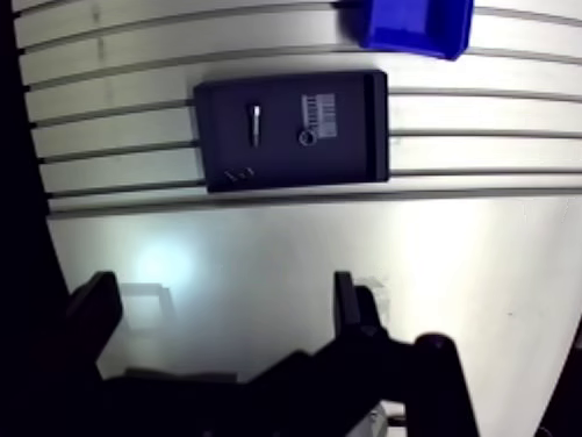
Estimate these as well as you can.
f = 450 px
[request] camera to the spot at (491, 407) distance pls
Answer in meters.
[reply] 0.681 m.
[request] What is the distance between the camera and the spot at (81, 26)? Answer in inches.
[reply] 17.9 in.
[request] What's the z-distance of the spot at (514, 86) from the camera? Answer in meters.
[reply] 0.473 m.
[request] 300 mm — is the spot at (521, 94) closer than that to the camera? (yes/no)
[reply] No.
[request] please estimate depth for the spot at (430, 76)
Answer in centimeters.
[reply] 47.5 cm.
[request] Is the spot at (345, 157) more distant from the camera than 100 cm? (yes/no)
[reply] No.
